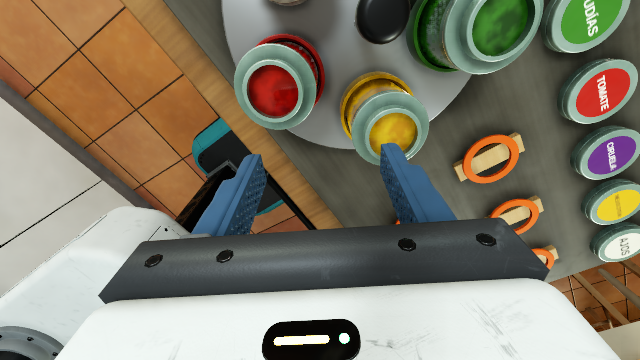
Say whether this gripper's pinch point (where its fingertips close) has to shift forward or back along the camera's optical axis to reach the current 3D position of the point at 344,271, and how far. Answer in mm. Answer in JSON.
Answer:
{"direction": "back", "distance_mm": 99}

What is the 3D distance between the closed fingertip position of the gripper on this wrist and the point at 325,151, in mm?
127

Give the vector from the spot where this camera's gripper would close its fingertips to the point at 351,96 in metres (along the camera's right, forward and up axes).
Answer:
(0.028, 0.070, 0.065)

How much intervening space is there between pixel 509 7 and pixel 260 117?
16.3cm

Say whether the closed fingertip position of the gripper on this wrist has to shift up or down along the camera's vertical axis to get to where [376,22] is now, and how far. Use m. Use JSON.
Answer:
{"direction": "up", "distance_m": 0.064}

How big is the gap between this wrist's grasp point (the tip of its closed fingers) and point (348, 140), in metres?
0.113

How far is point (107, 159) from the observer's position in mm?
1312

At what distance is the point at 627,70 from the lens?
231mm

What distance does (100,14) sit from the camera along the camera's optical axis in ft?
3.295

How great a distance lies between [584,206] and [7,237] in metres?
1.491

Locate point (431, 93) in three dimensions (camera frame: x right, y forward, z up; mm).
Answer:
(106, 245, 82)

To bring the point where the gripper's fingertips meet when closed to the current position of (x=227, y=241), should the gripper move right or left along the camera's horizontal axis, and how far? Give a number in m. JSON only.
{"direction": "left", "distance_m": 0.029}

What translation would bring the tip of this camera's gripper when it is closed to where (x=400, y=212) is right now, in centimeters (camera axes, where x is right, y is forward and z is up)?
(3.6, -4.5, -2.6)

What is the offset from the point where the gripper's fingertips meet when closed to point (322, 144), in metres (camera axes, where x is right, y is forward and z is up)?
(0.002, 0.108, 0.026)

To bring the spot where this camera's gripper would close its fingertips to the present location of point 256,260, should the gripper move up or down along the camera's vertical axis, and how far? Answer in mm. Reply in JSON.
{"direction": "down", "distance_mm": 33}

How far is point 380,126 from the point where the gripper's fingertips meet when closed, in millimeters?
55

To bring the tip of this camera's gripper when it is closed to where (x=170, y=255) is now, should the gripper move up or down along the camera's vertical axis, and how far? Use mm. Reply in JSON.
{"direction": "down", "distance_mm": 33}

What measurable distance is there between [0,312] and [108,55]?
3.716 ft

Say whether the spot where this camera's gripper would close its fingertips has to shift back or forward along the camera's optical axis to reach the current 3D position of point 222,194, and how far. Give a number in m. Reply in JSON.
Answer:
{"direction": "back", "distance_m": 0.040}

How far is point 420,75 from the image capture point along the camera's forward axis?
0.237 m
